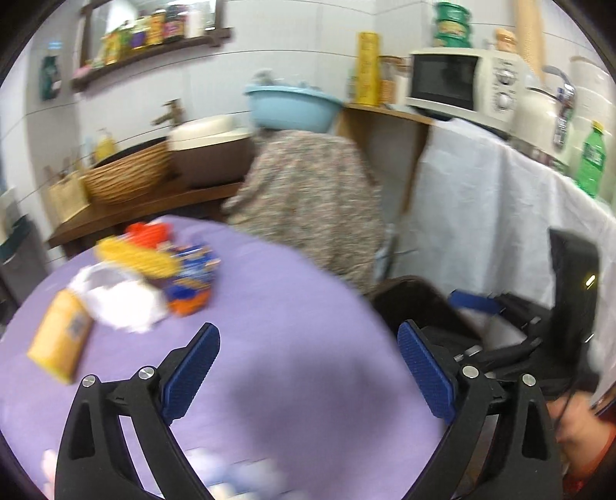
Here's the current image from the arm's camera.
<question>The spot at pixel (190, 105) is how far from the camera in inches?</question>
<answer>~29.7 inches</answer>
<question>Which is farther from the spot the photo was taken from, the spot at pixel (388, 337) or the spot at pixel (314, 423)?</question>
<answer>The spot at pixel (388, 337)</answer>
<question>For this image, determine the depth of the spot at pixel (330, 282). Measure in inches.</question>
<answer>~11.7 inches</answer>
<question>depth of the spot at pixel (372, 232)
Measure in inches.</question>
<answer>~34.5 inches</answer>
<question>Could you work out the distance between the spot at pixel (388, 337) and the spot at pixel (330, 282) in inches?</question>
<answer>~4.0 inches</answer>
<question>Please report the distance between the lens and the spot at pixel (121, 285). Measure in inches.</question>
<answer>~8.3 inches</answer>
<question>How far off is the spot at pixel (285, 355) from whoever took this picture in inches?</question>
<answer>~8.6 inches</answer>
